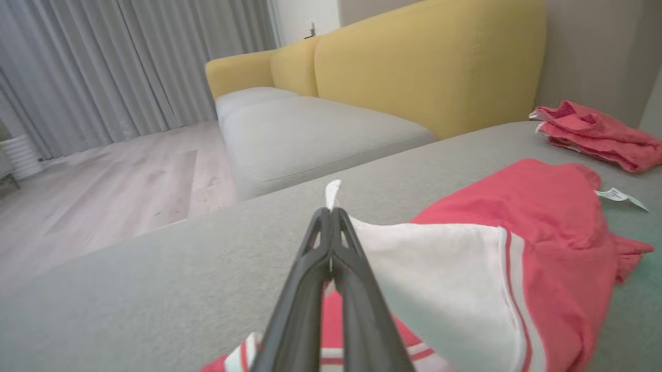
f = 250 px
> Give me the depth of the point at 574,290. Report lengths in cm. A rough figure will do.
About 15cm.
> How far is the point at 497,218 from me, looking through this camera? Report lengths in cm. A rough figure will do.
About 24cm.
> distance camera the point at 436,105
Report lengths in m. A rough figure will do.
About 0.75m.
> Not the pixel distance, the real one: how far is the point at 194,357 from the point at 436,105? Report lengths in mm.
About 806mm.
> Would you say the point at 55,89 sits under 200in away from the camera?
Yep.
